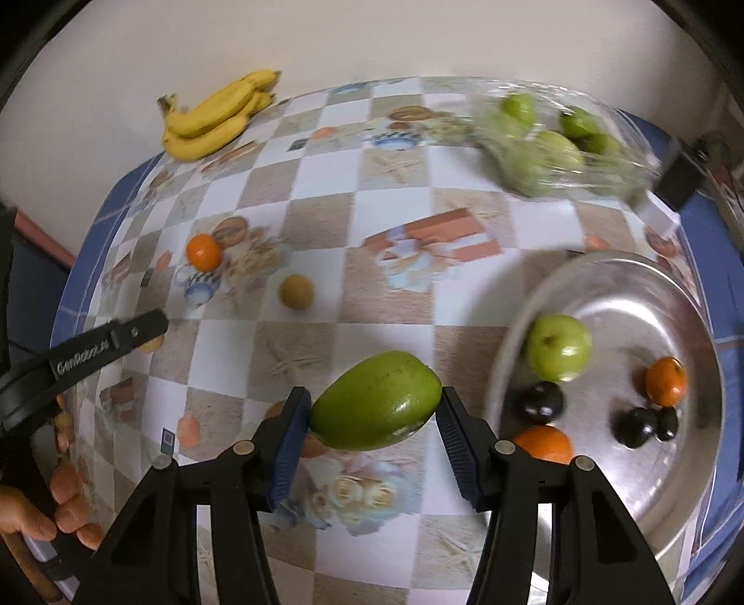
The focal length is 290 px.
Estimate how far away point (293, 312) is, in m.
0.208
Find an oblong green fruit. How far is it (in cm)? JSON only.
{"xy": [388, 395], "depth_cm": 9.7}
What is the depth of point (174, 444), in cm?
18.9
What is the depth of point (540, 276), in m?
0.178
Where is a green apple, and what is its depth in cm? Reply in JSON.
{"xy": [559, 343], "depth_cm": 12.2}
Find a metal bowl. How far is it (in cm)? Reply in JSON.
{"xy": [585, 286], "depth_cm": 15.0}
